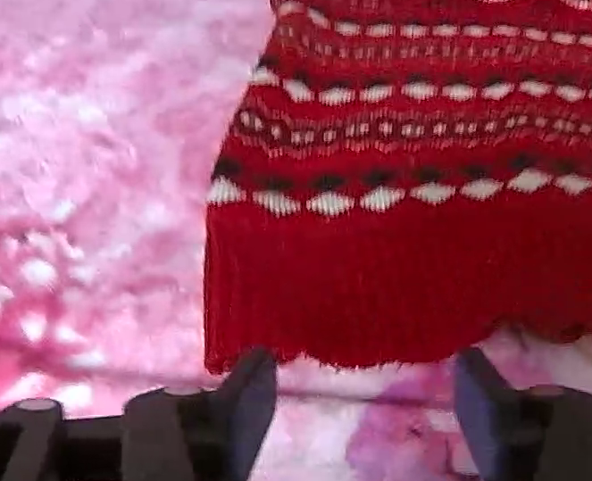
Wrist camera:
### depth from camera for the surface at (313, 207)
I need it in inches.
12.3

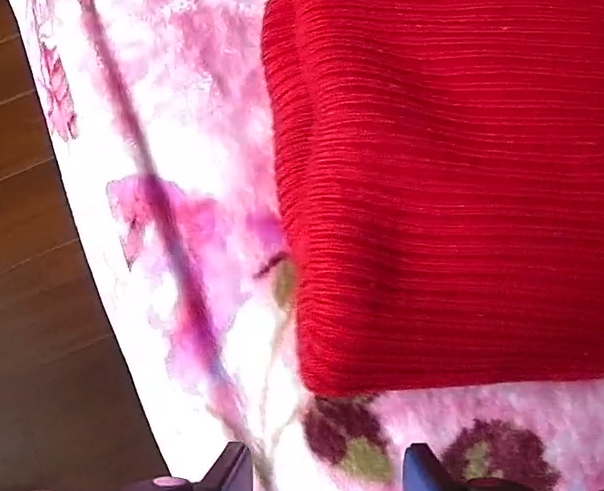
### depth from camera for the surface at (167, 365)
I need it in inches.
8.5

